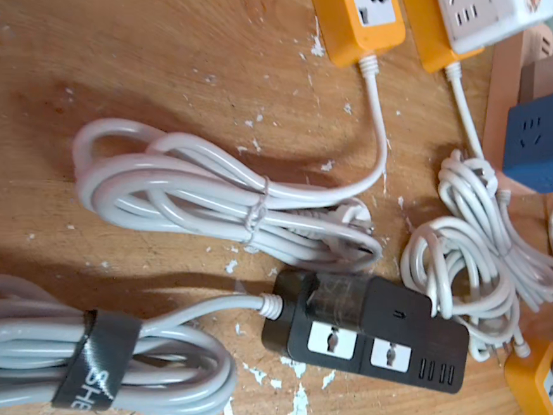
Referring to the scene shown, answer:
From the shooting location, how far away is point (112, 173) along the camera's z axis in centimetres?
18.2

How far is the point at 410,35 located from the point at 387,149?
9.3 cm

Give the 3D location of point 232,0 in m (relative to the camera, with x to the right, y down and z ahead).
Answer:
(-0.024, -0.115, 0.263)

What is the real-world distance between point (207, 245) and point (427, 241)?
140 mm

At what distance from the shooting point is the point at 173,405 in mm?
193

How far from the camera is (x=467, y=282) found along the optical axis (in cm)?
34.1

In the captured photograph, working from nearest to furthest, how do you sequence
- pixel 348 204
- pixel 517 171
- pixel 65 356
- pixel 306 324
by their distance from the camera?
pixel 65 356 → pixel 306 324 → pixel 348 204 → pixel 517 171

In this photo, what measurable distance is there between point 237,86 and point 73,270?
129mm

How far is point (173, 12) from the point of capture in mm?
246

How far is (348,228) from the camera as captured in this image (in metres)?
0.24

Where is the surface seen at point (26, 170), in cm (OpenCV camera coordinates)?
(-11.3, -1.6, 20.9)

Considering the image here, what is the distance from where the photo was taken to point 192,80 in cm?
24.8

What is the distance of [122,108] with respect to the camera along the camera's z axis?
0.756 feet

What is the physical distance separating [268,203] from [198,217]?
0.127 feet

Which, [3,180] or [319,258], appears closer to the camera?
[3,180]

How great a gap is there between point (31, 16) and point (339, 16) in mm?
168

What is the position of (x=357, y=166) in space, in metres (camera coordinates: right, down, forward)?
(0.060, -0.027, 0.300)

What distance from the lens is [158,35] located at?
0.24 m

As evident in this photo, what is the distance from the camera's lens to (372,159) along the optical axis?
1.006ft

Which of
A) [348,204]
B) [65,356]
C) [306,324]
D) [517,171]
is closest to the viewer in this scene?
[65,356]

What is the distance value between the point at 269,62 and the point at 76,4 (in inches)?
4.15

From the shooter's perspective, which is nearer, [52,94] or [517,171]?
[52,94]

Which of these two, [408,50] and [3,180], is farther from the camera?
[408,50]
